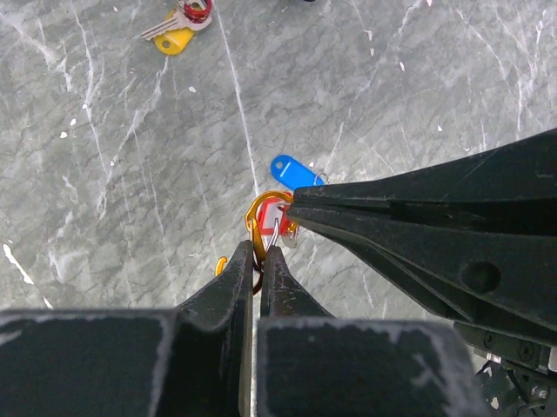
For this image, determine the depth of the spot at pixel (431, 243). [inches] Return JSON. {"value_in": 3.8}
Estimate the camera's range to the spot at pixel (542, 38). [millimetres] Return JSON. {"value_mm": 358}
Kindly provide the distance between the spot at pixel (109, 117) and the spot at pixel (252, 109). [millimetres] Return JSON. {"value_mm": 103}
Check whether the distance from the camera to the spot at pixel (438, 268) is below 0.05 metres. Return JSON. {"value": false}
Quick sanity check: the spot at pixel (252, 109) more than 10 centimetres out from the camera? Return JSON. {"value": true}
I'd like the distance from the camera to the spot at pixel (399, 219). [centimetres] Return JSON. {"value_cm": 11.1}
